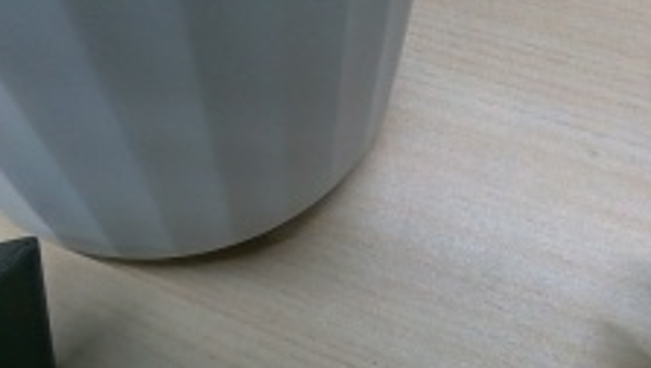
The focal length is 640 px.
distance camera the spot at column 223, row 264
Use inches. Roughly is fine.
5 in
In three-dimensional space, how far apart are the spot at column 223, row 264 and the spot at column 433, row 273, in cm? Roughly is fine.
4 cm
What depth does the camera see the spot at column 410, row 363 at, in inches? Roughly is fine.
4 in
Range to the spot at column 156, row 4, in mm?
63 mm
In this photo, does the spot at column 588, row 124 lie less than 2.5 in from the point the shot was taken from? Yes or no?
no
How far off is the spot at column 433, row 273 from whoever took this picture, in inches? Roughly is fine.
5 in
